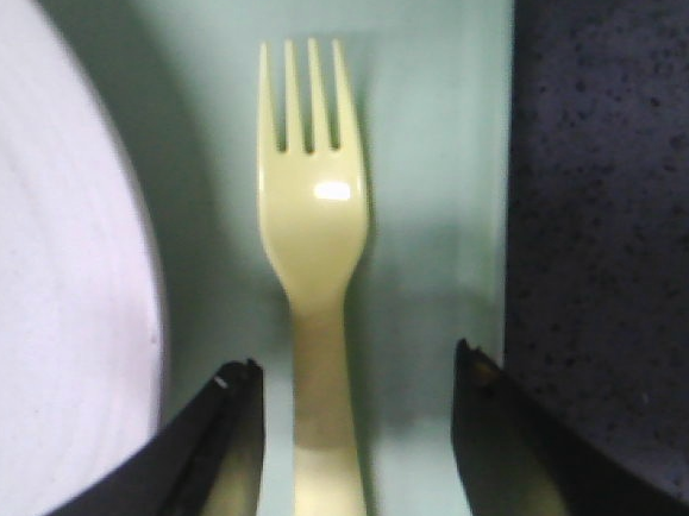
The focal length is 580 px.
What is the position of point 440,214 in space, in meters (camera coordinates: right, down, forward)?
(0.022, -0.010, 0.136)

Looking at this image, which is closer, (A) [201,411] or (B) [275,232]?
(A) [201,411]

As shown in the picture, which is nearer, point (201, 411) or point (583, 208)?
point (201, 411)

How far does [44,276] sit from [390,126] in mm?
94

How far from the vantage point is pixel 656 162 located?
13.2 cm

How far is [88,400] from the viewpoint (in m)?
0.145

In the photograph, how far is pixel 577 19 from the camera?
0.130 meters

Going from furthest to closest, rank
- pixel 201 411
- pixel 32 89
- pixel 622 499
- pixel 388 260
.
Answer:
pixel 388 260 > pixel 32 89 > pixel 201 411 > pixel 622 499

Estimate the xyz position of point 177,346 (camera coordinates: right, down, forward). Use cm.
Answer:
(-4.2, 2.2, 14.9)

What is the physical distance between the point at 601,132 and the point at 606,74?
1.3cm

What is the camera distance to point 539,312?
0.140 metres

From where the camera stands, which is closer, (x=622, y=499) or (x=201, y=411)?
(x=622, y=499)

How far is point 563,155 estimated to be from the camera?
13.4cm

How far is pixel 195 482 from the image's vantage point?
75mm

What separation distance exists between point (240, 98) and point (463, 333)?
0.077 m

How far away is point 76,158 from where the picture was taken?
121mm

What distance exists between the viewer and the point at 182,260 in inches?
5.73

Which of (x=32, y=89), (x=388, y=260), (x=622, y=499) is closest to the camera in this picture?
(x=622, y=499)

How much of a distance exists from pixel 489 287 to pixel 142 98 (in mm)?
93

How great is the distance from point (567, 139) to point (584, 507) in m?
0.090

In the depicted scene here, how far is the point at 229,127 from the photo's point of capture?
0.139 meters

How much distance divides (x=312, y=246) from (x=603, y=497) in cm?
8.3

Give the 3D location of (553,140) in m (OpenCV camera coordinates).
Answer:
(0.048, -0.027, 0.134)
